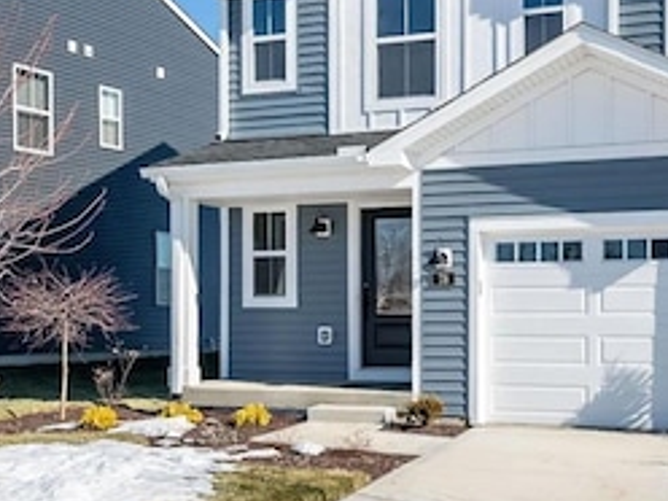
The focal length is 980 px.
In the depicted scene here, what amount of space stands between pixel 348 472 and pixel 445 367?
3024mm

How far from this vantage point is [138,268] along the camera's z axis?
2222 centimetres

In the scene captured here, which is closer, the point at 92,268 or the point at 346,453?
the point at 346,453

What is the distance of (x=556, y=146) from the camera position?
10789mm

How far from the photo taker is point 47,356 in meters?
21.1

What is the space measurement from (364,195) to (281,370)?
2.81 m

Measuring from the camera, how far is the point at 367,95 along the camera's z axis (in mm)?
13522

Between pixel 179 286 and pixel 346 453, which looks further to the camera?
pixel 179 286

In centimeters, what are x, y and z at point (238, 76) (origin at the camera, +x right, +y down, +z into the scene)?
(-138, -256, 1451)

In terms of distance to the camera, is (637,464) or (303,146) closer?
(637,464)

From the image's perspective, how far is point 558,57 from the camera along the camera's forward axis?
1054cm

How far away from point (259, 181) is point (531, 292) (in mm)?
4035

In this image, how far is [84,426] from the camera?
37.7 feet

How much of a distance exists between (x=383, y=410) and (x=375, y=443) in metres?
1.34

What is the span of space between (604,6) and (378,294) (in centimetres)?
490

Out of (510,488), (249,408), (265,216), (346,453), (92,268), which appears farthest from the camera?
(92,268)

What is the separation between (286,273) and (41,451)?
482 centimetres

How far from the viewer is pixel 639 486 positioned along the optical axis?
7.88 meters

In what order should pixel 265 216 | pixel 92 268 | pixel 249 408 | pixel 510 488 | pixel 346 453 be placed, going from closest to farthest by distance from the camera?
pixel 510 488, pixel 346 453, pixel 249 408, pixel 265 216, pixel 92 268

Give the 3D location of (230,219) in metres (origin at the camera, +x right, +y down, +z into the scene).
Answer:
(-1.45, -0.46, 14.26)

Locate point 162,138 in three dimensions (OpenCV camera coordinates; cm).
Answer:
(-398, -266, 2356)

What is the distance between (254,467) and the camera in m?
8.98

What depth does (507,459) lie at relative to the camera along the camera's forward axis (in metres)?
9.05
